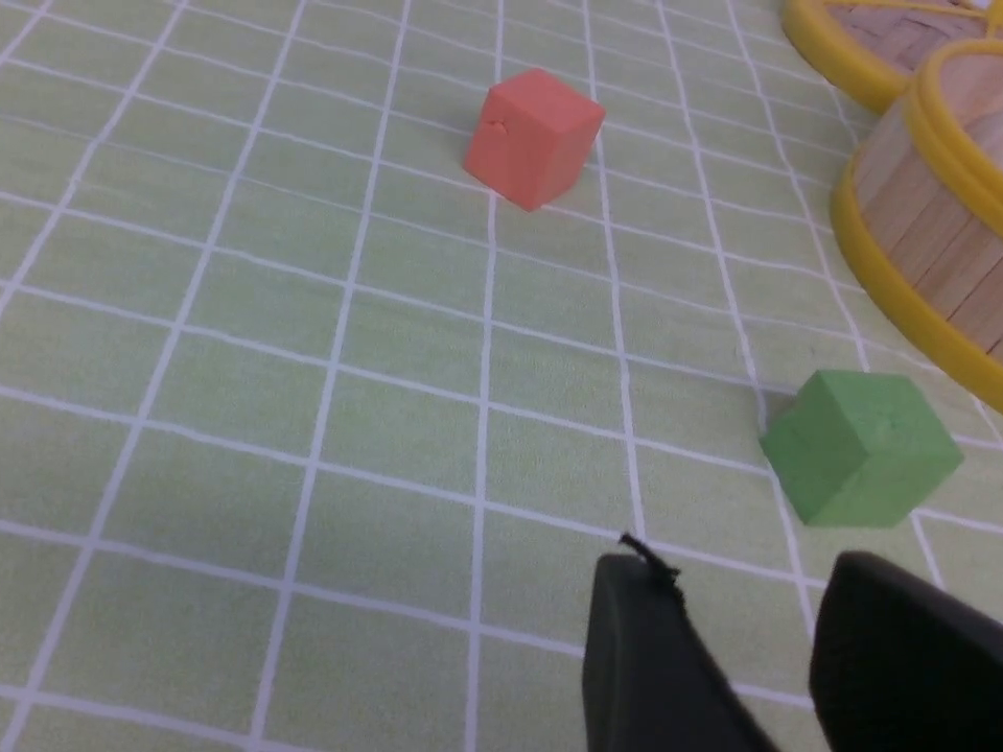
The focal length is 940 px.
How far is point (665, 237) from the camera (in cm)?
38.2
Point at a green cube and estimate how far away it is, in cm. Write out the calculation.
Pixel: (859, 446)
Edge pixels: (794, 508), (919, 388)
Size in pixels = sqrt((919 - 794)**2 + (508 - 388)**2) = 173 px
Physical size ~ 5.2 cm
Distance from the camera = focal length * physical size / size in pixels = 940 * 5.2 / 173 = 28.3 cm
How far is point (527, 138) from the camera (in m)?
0.351
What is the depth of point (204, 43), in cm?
39.8
